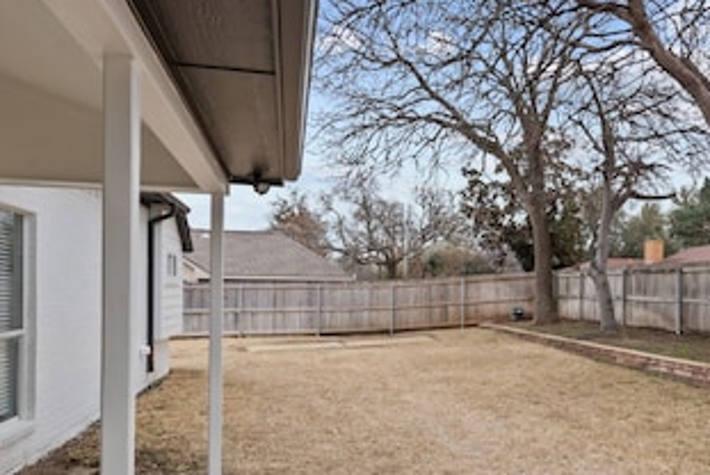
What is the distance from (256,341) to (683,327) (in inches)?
406

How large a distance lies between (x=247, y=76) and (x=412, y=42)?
799 cm

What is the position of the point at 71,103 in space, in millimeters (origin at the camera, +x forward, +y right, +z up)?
(4194, -1635, 765)

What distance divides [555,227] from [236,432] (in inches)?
657

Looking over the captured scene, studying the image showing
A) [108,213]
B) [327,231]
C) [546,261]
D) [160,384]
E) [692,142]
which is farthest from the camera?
[327,231]

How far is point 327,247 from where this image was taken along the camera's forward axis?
122 feet

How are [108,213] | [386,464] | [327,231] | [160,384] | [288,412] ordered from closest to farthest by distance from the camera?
1. [108,213]
2. [386,464]
3. [288,412]
4. [160,384]
5. [327,231]

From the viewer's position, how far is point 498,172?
2083 cm

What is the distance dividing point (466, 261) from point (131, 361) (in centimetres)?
2960

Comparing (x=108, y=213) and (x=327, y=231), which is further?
(x=327, y=231)

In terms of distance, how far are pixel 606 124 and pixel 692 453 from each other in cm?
934

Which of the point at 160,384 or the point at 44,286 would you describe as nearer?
the point at 44,286

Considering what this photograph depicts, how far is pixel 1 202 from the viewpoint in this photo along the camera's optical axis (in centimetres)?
505

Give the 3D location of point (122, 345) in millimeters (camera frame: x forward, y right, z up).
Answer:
(2053, -684, -334)

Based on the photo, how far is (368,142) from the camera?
14770 millimetres

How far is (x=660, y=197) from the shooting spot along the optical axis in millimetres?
14086

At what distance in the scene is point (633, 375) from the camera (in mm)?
9137

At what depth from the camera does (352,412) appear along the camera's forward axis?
7.64 meters

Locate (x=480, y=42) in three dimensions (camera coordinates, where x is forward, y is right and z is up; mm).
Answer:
(8636, 1676, 2509)

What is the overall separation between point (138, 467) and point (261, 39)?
4042 mm

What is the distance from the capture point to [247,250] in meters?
28.9

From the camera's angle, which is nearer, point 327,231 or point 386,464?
point 386,464

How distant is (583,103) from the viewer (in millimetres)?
13317
